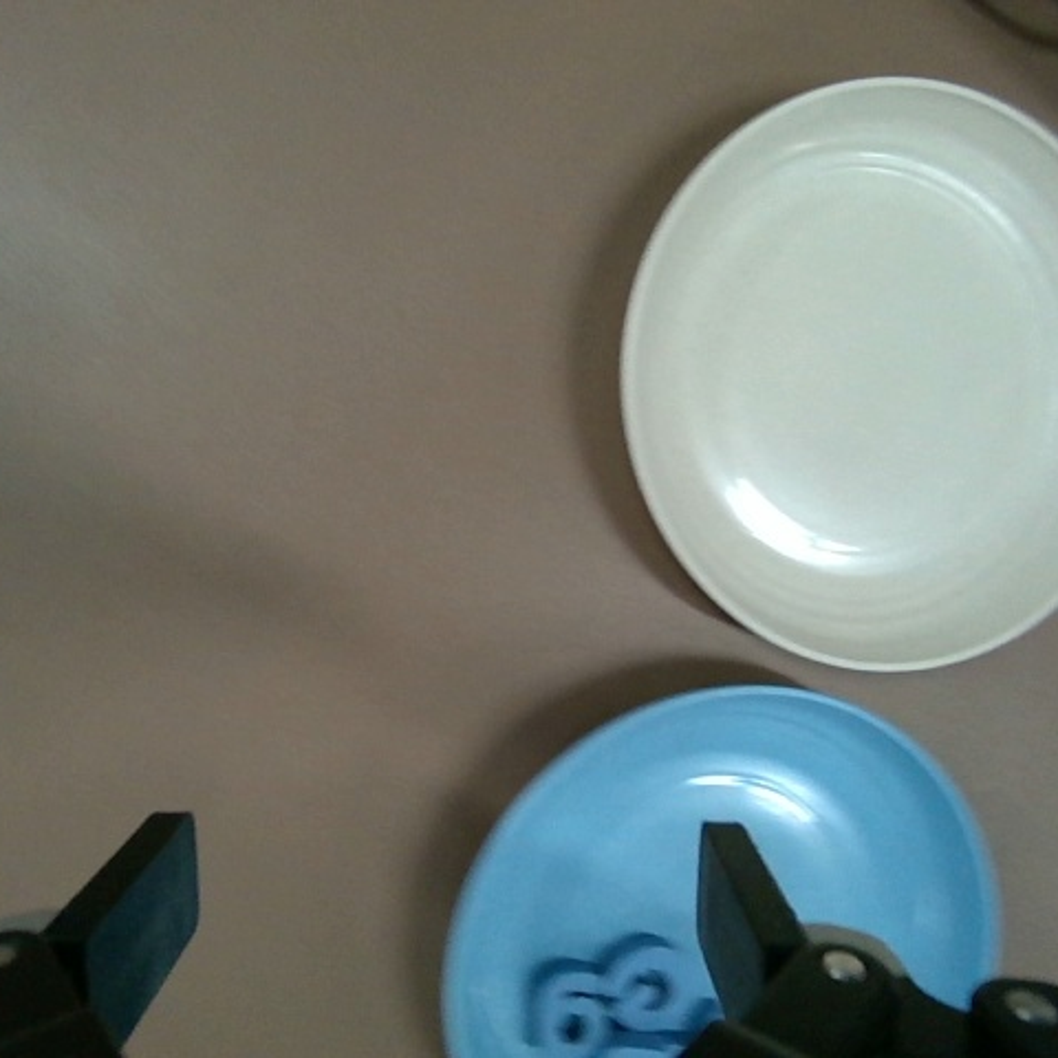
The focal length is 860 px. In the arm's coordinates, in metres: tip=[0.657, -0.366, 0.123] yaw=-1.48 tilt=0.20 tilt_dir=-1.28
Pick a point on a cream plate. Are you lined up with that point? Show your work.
Cream plate: at (891, 371)
Going straight down, the gripper lands at: (400, 704)
Error right in the image ~ 0.182 m
Error up in the image ~ 0.114 m
Image right, in the arm's axes = (cos(yaw), sin(yaw)) = (cos(-1.48), sin(-1.48)) = (0.091, -0.996)
Image up, in the arm's axes = (-sin(yaw), cos(yaw)) = (0.996, 0.091)
Move = error right * image right + error up * image up = 0.182 * (0.091, -0.996) + 0.114 * (0.996, 0.091) = (0.130, -0.171) m
Target = tip + move = (0.657, -0.366) + (0.130, -0.171) = (0.787, -0.537) m
Distance to move = sqrt(0.130**2 + (-0.171)**2) = 0.215 m
Lined up (within 0.02 m)? 0.215 >= 0.02, so no
